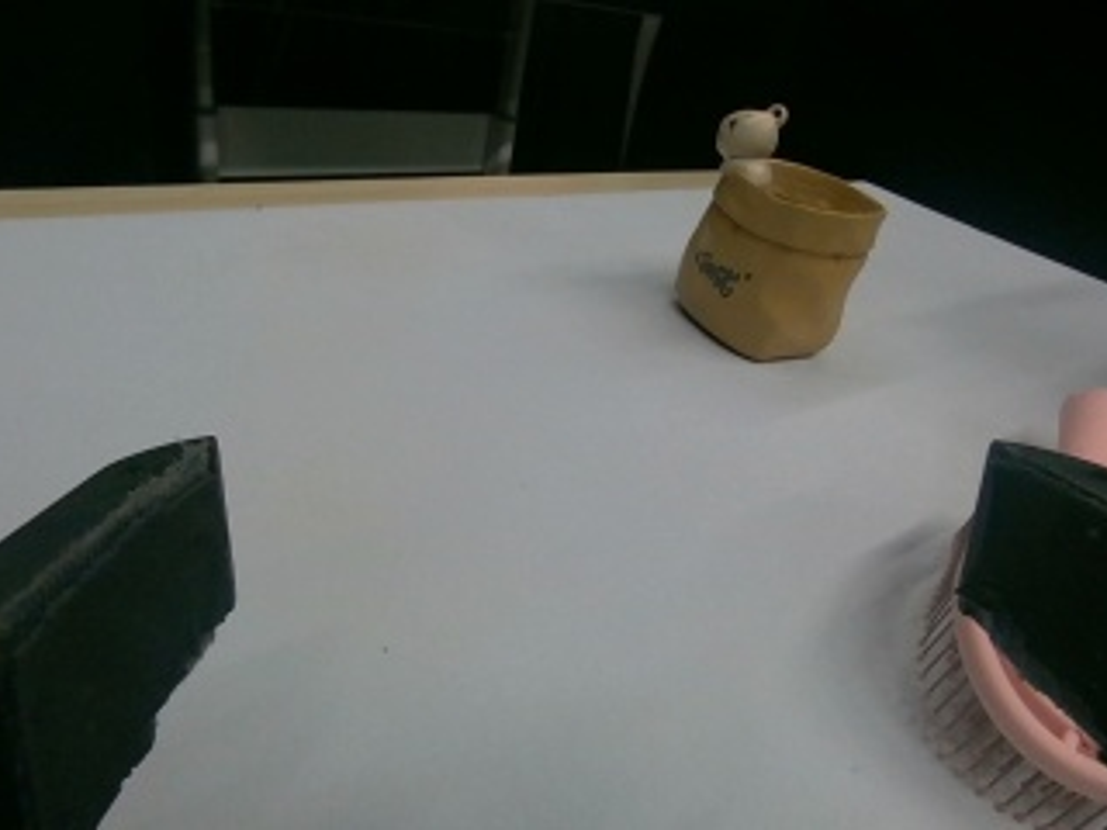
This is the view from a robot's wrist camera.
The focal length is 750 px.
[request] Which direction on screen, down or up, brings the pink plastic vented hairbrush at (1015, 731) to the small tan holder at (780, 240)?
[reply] up
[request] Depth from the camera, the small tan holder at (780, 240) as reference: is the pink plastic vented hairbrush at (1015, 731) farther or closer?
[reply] closer
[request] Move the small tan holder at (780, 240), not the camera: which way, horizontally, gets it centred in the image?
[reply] left
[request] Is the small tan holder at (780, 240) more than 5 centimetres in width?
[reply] Yes
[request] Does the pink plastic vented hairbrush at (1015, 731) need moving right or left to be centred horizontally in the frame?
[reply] left
